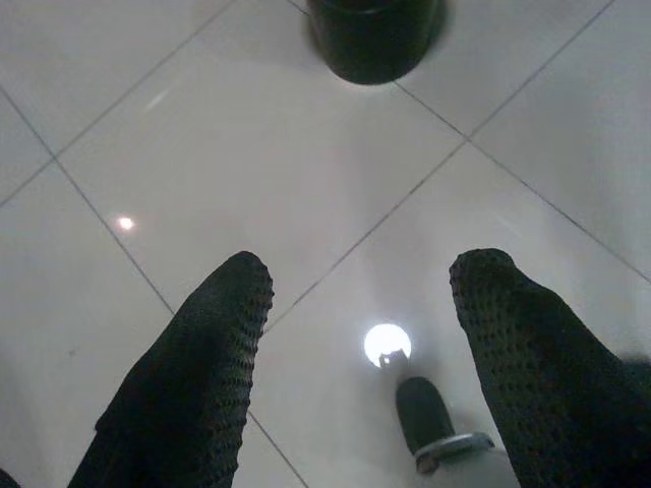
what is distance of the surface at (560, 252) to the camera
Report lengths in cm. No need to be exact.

About 61 centimeters from the camera.

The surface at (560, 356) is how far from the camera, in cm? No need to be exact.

6 centimeters or so.

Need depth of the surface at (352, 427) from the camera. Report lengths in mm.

Depth: 601 millimeters.

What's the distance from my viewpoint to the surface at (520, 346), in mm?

It's 71 millimeters away.

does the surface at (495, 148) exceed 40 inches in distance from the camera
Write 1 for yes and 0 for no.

0

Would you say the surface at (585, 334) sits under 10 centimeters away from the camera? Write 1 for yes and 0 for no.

1

